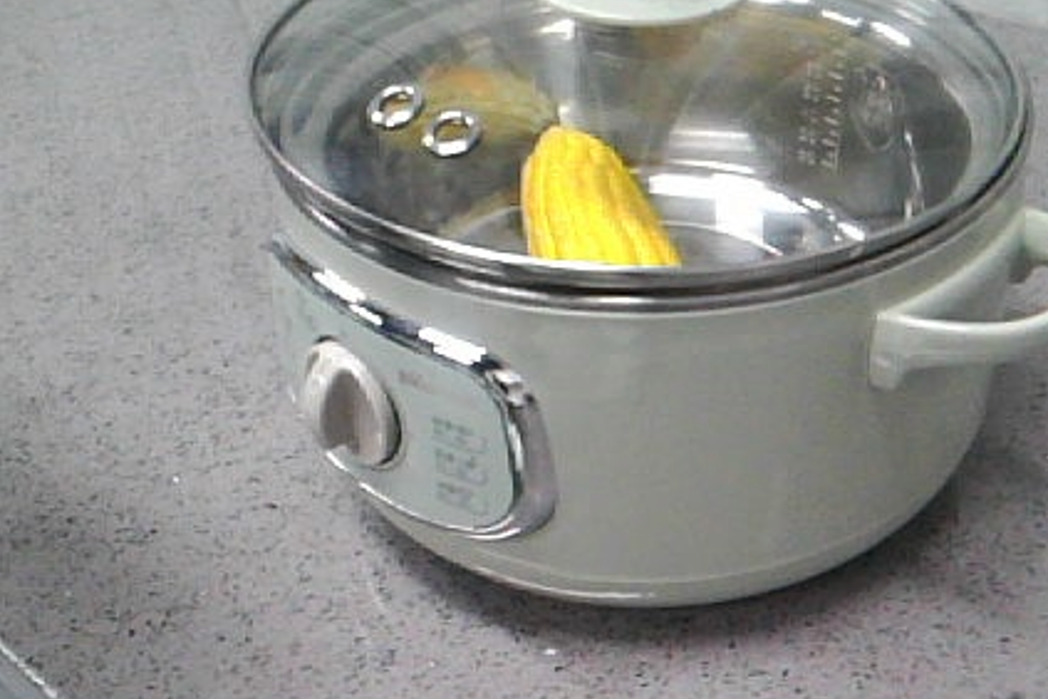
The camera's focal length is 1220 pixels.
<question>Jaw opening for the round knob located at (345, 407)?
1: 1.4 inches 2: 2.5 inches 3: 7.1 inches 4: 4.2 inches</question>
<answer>1</answer>
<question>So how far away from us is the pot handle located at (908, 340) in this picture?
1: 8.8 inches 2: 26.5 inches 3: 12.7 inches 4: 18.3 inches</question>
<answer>3</answer>
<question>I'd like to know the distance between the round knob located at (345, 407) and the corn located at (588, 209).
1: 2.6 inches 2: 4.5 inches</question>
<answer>2</answer>
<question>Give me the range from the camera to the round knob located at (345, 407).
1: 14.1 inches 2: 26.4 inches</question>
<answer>1</answer>
